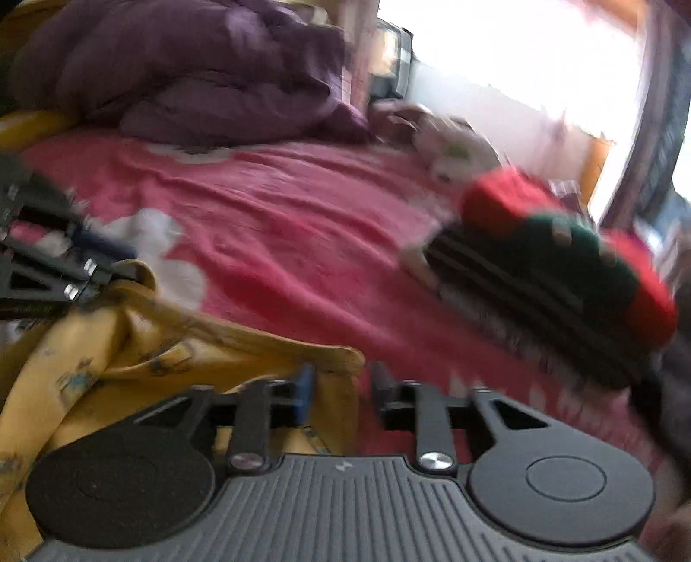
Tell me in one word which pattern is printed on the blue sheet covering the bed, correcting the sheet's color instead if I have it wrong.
Pink
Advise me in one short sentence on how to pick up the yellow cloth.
Pinch a raised fold firmly and lift it slowly so the cloth doesn't slip or snag.
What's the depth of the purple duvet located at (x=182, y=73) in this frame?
460 millimeters
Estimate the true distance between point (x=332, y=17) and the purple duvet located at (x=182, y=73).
1688 millimeters
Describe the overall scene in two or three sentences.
A gripper is working over a bed covered with a pink, floral-patterned sheet, and a black jaw is at a yellow patterned cloth on the left. A bunched purple cover lies at the back, and a stack of folded fabrics sits on the right. Bright light comes in from a window behind.
